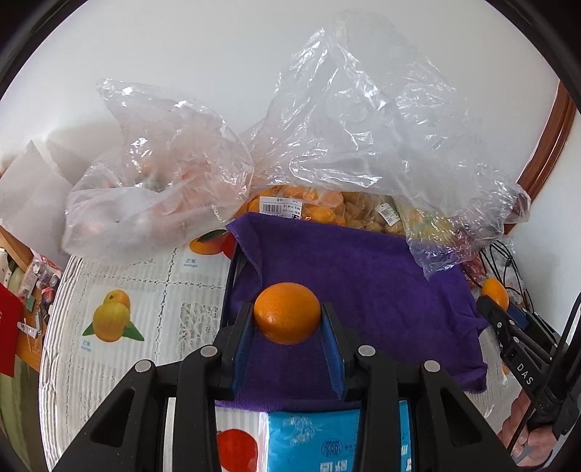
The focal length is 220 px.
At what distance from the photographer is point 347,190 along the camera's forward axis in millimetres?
129

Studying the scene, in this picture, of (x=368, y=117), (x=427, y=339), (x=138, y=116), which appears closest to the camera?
(x=368, y=117)

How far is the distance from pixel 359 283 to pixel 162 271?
239 millimetres

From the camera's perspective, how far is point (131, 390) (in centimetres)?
5.0

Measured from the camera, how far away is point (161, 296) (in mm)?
215

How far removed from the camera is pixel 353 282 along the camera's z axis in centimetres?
26.6

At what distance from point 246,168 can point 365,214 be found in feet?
0.651

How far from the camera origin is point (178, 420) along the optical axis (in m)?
0.042

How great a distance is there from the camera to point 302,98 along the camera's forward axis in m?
0.127

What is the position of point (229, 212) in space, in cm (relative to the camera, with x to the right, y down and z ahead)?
(-4.2, -2.9, 15.7)

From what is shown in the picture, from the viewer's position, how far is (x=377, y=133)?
3.78 inches

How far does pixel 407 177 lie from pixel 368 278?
18.8 cm

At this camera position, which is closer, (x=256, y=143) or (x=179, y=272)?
(x=256, y=143)

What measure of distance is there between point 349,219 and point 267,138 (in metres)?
0.170

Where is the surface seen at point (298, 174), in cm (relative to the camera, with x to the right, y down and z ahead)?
(0.8, -5.1, 14.1)

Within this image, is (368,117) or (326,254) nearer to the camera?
(368,117)

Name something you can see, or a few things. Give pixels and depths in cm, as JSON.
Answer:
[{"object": "orange", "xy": [287, 313], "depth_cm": 10.6}, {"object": "purple towel", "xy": [363, 283], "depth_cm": 26.8}]

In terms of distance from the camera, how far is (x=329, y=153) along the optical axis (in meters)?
0.122
